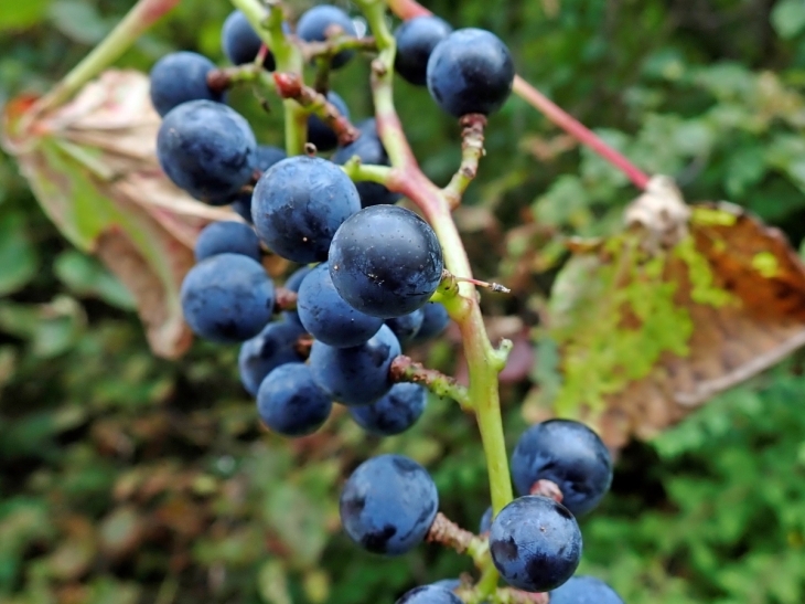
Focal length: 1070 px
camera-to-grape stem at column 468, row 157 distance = 15.1 centimeters
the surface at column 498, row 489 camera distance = 13.7 centimeters
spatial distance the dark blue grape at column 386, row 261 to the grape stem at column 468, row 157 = 3.7 centimeters
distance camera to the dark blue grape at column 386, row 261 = 12.0 centimeters
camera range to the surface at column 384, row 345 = 14.5 centimeters
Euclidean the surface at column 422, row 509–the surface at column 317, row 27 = 9.0 centimeters
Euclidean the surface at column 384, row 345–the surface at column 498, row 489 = 2.5 centimeters
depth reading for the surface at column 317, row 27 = 18.9 centimeters
